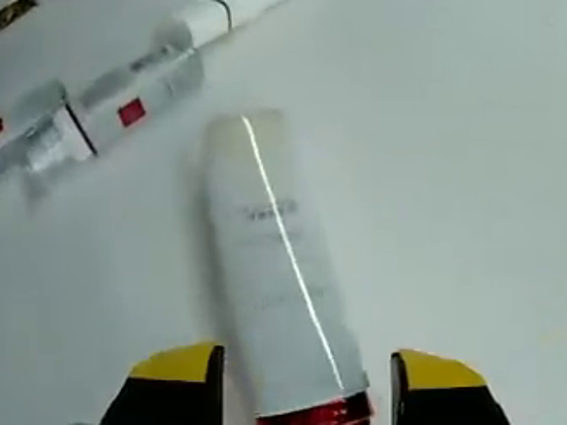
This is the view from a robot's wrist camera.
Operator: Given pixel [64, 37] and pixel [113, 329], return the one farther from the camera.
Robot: pixel [64, 37]
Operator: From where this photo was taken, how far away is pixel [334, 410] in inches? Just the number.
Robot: 3.9
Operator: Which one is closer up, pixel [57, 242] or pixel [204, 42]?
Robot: pixel [57, 242]
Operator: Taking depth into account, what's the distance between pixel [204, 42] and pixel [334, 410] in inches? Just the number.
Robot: 8.5
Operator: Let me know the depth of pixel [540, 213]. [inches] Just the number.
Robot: 6.9
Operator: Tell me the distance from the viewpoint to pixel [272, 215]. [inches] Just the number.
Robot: 5.1
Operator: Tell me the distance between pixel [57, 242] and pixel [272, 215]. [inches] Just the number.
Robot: 4.7
